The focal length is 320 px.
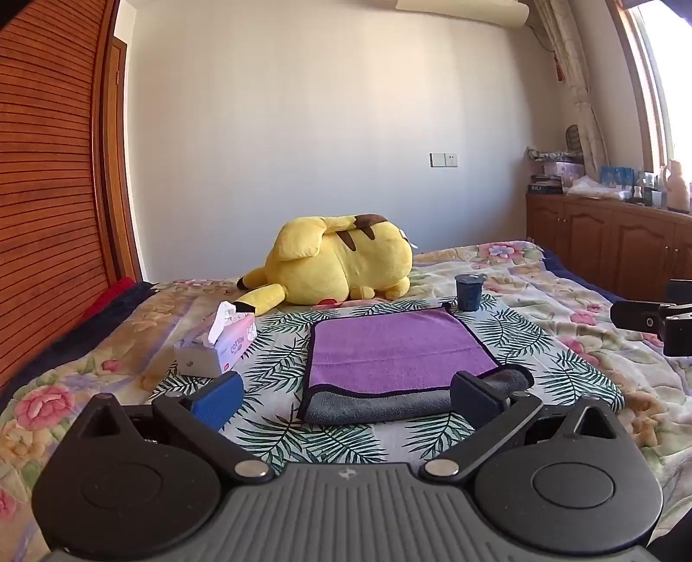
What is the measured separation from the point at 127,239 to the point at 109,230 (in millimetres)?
975

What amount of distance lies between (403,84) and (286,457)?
1.857 meters

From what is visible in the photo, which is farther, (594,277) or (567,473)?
(594,277)

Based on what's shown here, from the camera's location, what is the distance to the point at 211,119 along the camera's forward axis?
147.2 centimetres

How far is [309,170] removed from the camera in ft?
5.333

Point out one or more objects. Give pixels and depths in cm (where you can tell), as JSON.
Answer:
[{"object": "tissue box", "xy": [216, 346], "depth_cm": 44.1}, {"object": "wooden cabinet", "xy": [606, 242], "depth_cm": 112.3}, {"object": "dark blue cup", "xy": [469, 292], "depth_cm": 62.0}, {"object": "purple towel", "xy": [389, 346], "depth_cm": 51.3}, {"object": "grey strip", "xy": [376, 404], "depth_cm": 36.0}, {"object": "wardrobe", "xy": [48, 195]}]

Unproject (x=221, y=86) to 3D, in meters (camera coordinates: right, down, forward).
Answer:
(-0.718, -1.198, 1.410)

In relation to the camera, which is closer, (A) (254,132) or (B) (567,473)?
(B) (567,473)

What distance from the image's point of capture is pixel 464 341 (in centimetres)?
50.7

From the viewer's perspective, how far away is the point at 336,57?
141.6 centimetres

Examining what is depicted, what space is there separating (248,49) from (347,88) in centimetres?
64.2

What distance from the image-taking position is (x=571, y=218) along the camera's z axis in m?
1.362

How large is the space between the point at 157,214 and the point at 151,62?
1.007 m

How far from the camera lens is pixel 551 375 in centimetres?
38.5

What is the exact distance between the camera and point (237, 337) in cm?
50.1

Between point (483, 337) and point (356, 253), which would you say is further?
point (356, 253)

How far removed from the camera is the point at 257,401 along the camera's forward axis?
15.04 inches

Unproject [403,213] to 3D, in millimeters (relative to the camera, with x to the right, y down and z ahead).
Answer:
(303, -481, 1745)
